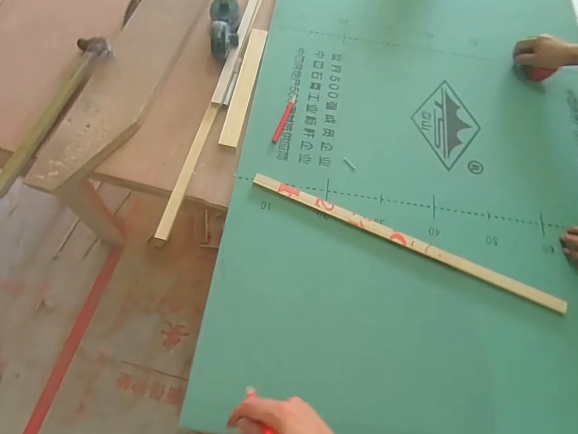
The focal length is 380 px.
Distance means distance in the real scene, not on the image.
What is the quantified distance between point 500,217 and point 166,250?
1.109m

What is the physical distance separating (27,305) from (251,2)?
1214mm

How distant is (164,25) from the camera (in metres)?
0.828

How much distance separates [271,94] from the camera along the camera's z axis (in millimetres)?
777

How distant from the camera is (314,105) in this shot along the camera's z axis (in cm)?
77.1

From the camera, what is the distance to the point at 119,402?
3.949ft

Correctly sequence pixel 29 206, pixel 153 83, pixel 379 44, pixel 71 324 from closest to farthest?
pixel 153 83
pixel 379 44
pixel 71 324
pixel 29 206

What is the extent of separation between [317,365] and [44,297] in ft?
3.584

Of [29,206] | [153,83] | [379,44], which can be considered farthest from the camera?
[29,206]

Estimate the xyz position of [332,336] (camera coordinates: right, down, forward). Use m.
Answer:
(0.081, 0.224, 0.705)

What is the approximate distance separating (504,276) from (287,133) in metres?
0.463

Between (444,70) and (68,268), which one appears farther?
(68,268)

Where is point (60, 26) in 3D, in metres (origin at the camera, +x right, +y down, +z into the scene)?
(-0.524, -0.437, 0.864)

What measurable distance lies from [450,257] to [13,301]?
55.37 inches

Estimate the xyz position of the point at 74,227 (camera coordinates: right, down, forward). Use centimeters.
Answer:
(-80.2, 3.8, 141.4)

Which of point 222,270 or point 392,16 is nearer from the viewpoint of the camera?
point 222,270

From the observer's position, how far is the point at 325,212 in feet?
2.186

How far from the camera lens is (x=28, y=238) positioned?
4.610 feet

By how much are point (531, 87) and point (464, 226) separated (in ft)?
1.266

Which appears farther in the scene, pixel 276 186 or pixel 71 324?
pixel 71 324

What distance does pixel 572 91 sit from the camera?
2.649ft

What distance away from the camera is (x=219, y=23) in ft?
2.481

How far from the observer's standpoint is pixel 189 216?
4.734 ft
